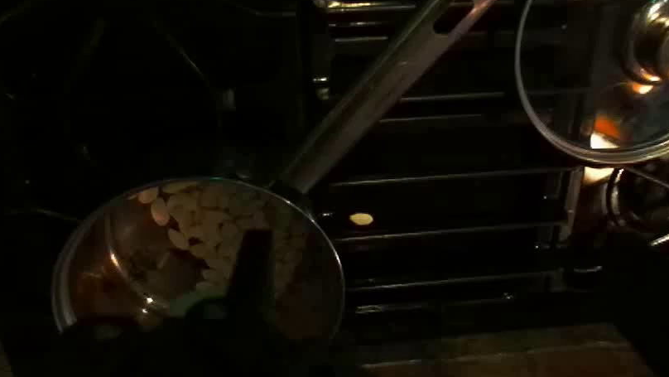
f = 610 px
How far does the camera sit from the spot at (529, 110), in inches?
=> About 17.1 inches.
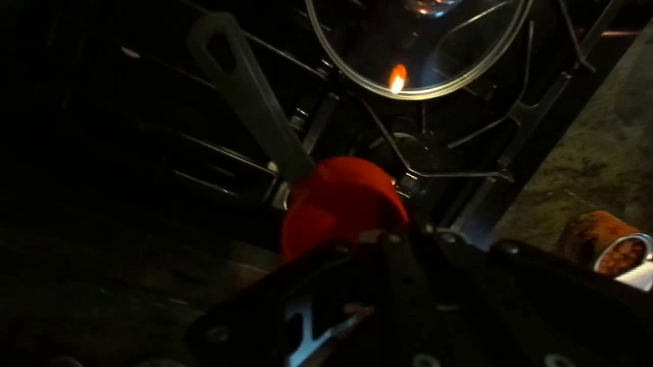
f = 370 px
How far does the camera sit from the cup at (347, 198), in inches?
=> About 6.1 inches.
